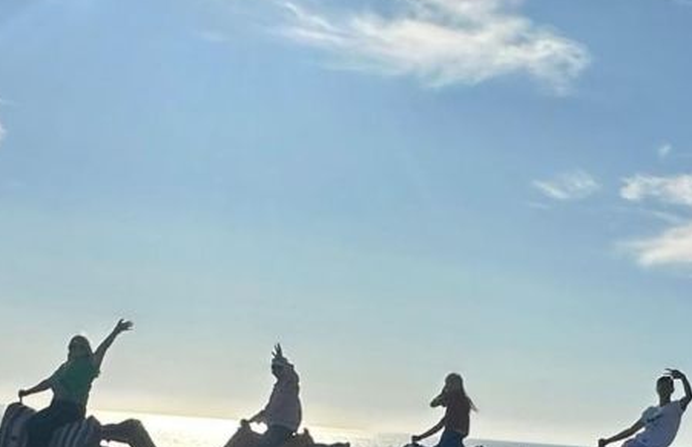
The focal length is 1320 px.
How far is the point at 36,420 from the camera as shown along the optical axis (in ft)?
53.0

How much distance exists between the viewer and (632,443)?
1666cm

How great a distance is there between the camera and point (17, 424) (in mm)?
16007

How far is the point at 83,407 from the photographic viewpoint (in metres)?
16.6

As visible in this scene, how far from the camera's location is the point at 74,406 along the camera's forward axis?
53.9ft

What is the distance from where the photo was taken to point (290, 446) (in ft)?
56.6
